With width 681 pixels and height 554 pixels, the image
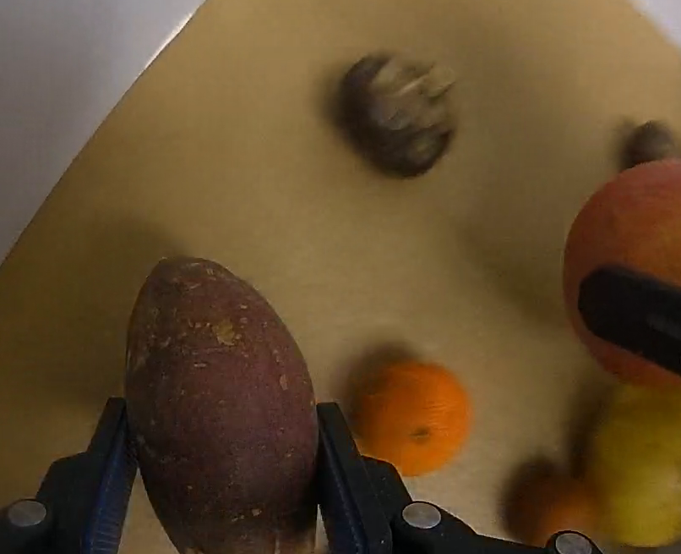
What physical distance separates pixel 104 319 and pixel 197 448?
6.6cm

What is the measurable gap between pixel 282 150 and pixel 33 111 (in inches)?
3.16

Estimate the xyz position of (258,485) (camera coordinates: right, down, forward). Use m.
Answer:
(-0.013, 0.038, 0.088)

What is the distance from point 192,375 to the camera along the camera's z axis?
8.9 centimetres

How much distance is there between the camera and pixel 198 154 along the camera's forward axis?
0.15 m

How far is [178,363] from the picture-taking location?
0.296 ft

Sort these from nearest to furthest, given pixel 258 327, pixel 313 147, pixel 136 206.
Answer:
pixel 258 327, pixel 136 206, pixel 313 147

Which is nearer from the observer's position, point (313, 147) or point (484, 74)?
point (313, 147)

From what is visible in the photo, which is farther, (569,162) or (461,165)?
(569,162)

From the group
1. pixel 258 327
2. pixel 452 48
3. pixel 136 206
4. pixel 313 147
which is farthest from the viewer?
pixel 452 48

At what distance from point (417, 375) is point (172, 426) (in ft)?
0.25

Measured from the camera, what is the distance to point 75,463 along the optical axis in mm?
82

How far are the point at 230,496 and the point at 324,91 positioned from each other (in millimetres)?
132

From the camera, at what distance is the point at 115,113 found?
0.473 ft

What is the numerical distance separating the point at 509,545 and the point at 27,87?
5.00 inches

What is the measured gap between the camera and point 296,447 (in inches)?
3.76

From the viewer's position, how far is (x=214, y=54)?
158 mm

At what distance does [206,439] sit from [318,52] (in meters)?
0.14

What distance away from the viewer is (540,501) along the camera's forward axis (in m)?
0.16

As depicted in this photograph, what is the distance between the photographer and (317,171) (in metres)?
0.16

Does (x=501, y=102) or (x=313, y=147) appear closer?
(x=313, y=147)

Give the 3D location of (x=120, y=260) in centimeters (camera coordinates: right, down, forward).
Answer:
(-6.2, -0.5, 13.8)

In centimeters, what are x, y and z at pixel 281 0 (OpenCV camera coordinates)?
(-1.7, -10.1, 17.1)
